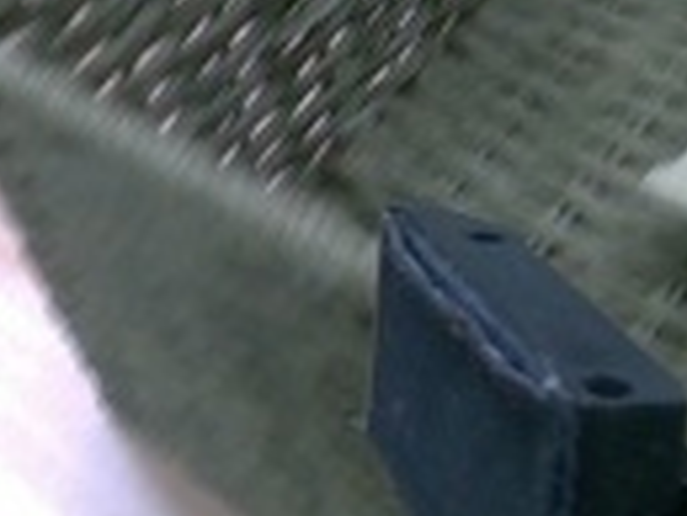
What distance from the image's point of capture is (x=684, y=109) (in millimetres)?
299

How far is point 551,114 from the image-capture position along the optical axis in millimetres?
301

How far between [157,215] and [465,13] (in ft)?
0.57

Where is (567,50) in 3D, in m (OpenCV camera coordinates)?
(0.054, -0.053, 0.314)

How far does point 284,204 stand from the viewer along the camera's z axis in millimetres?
149

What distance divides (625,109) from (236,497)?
5.32 inches

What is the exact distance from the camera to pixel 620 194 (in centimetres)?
28.5

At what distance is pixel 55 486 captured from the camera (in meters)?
0.26

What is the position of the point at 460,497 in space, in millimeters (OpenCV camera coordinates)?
(8, 18, 91)

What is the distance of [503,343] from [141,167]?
0.09 meters

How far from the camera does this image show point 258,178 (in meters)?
0.27

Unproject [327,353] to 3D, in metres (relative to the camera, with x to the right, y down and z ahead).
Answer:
(-0.003, 0.013, 0.163)

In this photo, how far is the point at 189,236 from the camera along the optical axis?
16.5 cm

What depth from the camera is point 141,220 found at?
172mm

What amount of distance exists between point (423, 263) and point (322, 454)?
10.1 cm

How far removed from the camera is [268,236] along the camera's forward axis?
149 mm
